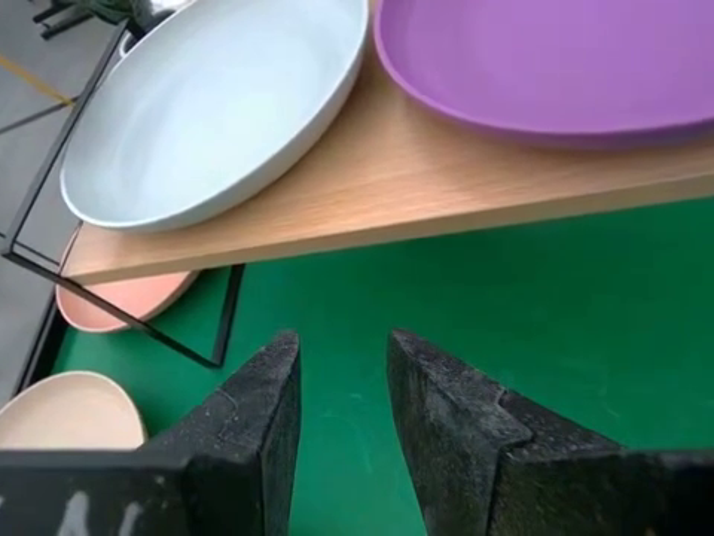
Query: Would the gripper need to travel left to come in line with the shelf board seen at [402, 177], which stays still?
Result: No.
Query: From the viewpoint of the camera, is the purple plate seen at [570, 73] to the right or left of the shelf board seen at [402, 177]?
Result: Right.
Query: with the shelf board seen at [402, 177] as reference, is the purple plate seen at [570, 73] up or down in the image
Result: Up.
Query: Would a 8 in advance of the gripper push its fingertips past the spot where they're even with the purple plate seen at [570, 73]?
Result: Yes.
